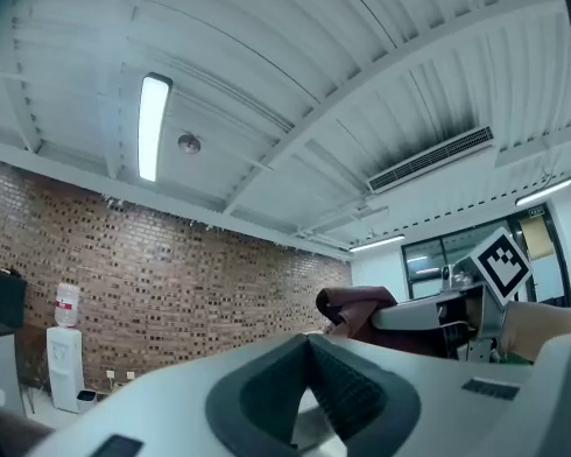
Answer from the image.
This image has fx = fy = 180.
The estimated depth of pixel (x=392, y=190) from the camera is 223.1 cm.
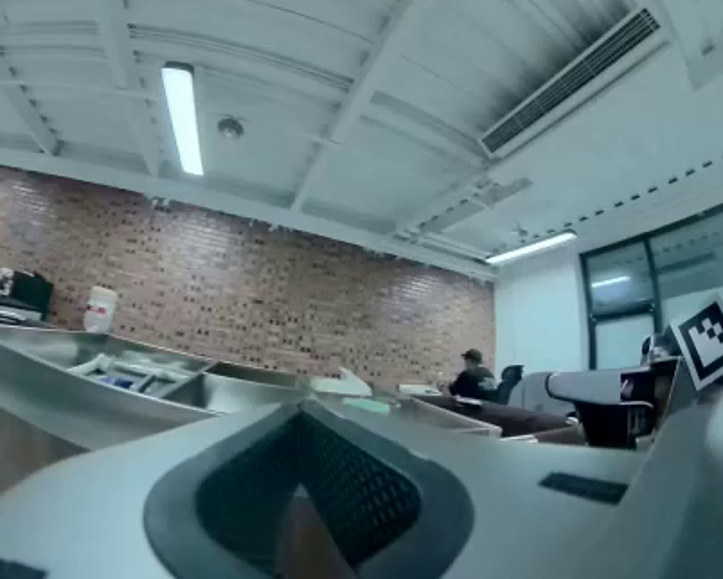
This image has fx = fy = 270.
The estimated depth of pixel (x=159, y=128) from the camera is 232.1 cm.
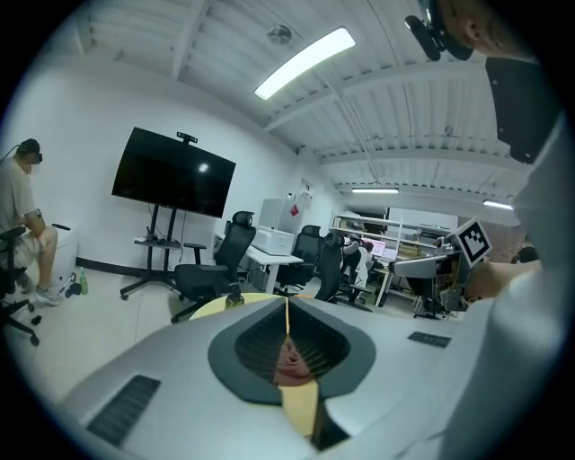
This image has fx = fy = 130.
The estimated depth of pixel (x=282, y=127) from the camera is 298.2 cm.
